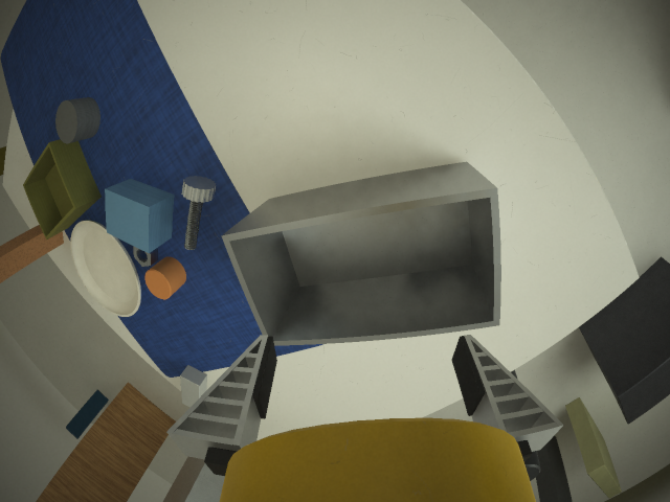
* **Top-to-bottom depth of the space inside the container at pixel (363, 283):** 7.6cm
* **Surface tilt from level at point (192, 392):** 0 degrees
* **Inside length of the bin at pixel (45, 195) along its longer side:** 10.4cm
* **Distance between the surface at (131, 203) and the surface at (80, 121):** 11.3cm
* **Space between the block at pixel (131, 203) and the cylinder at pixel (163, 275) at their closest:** 2.3cm
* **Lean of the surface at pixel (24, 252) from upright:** 0 degrees
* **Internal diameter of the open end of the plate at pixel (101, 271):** 13.0cm
